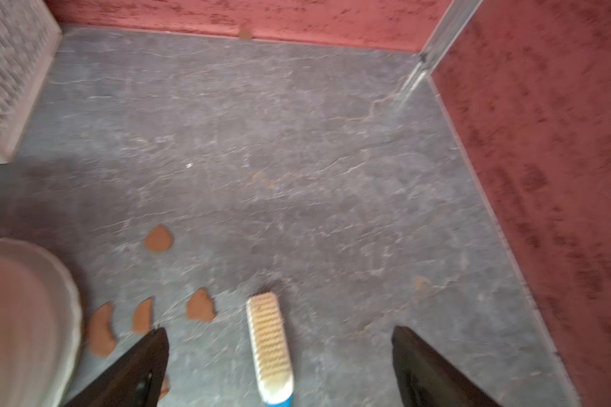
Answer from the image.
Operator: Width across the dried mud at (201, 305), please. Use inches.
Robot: A grasp on the dried mud at (201, 305) requires a jaw opening of about 1.2 inches.
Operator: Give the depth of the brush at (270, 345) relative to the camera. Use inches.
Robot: The estimated depth of the brush at (270, 345) from the camera is 9.2 inches.
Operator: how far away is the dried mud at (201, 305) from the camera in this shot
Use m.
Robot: From the lens, the dried mud at (201, 305) is about 0.266 meters away.
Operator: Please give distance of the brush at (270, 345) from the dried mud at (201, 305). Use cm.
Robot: The brush at (270, 345) and the dried mud at (201, 305) are 8.8 centimeters apart.
